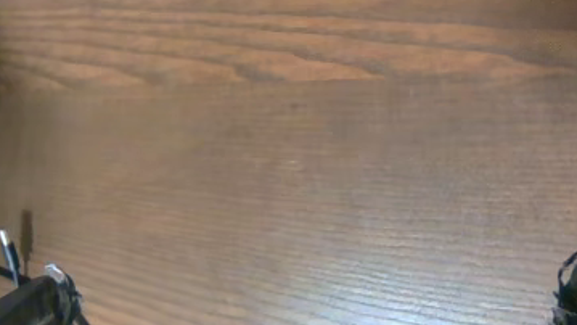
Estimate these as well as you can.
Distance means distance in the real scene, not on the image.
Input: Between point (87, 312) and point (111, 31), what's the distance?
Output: roughly 21.7cm
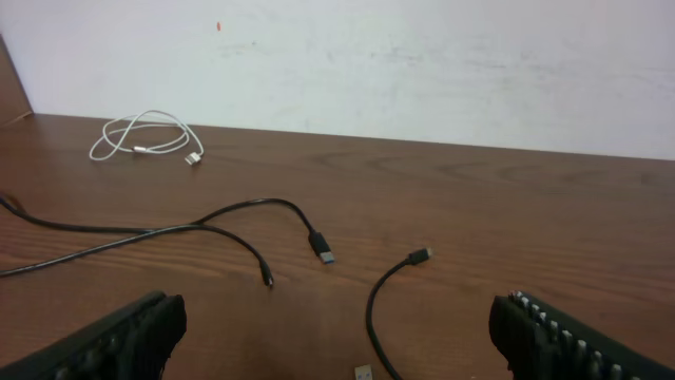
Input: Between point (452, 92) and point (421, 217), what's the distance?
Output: roughly 26.5cm
